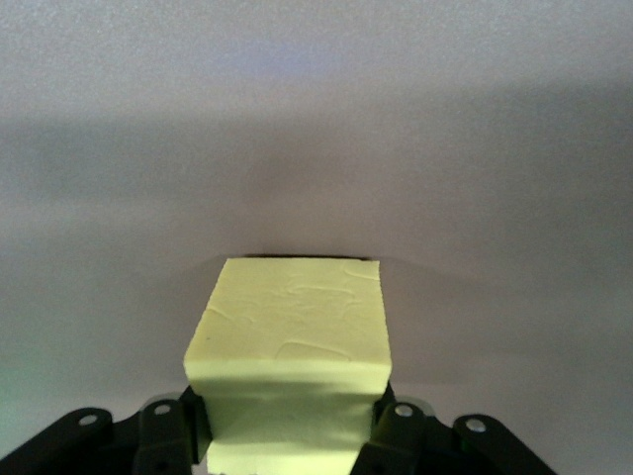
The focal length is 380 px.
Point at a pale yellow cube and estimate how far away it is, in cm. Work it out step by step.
Location: (289, 358)
Opposite edges: (185, 366), (391, 366)
Span in pixels = 391 - 185 = 206 px
Physical span ≈ 6.2 cm
Depth = focal length * physical span / span in pixels = 380 * 6.2 / 206 = 11.4 cm
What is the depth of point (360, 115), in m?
0.140
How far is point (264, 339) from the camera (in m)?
0.121
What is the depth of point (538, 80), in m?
0.132
